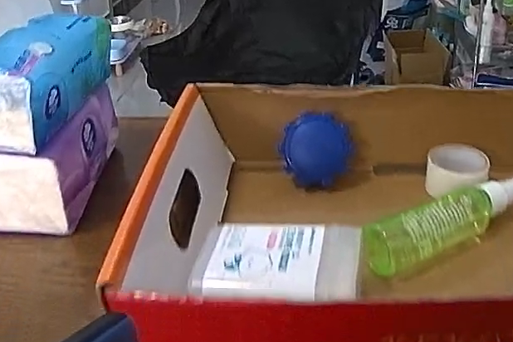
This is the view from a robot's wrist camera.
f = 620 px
Input: After rotating the photo 90 degrees clockwise, is the tape roll higher or lower than the blue knob?
1. lower
2. higher
Output: 1
Input: Does a rightward nudge carry the tape roll away from the centre or toward the centre of the image?
1. toward the centre
2. away from the centre
Output: 2
Input: The gripper is over the blue knob and must go to the green spray bottle @ column 443, row 226. Which way across the image should it move, left or right?
1. right
2. left
Output: 1
Input: After a quarter turn clockwise of the image, which of the tape roll or the green spray bottle @ column 443, row 226 lies closer to the right edge?
1. the green spray bottle
2. the tape roll
Output: 2
Input: Is a small leftward camera yaw a good way to centre the green spray bottle @ column 443, row 226?
1. yes
2. no
Output: 2
